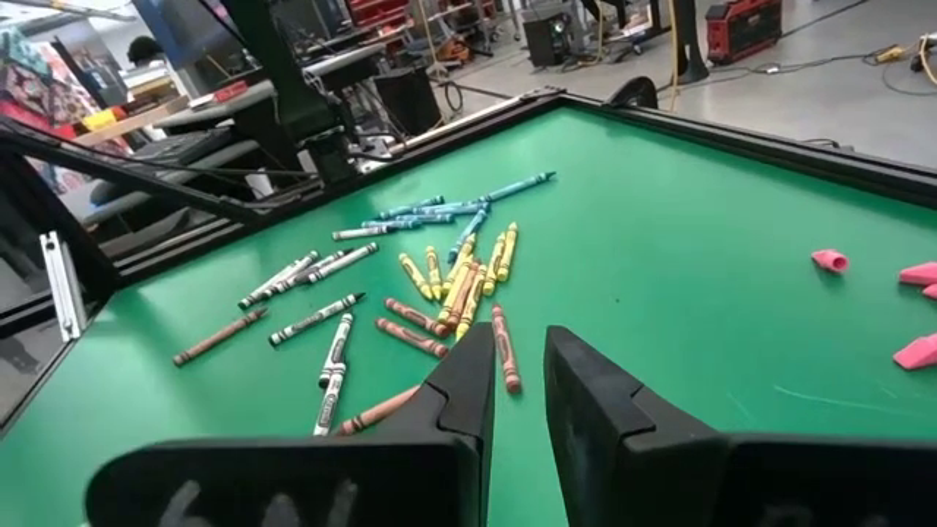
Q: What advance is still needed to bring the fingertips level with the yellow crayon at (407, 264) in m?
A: 0.346
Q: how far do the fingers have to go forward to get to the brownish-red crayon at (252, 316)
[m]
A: 0.332
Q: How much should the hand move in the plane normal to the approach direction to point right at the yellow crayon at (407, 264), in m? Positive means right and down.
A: (-0.079, 0.104)
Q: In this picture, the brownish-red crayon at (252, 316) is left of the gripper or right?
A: left
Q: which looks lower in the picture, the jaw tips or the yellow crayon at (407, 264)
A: the jaw tips
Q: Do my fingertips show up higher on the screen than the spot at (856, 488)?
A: yes
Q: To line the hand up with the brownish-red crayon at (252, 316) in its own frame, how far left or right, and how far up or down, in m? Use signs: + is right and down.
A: (-0.233, 0.154)
